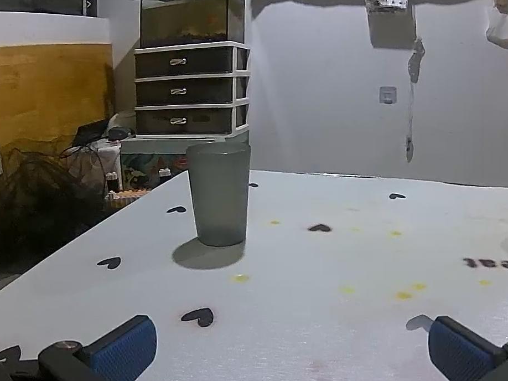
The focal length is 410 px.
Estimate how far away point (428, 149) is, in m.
1.322
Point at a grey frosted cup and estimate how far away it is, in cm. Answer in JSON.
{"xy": [219, 194], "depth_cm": 45.5}
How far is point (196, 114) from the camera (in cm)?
119.3
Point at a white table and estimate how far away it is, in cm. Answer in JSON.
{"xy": [326, 350], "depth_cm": 30.6}
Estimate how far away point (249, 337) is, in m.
0.321
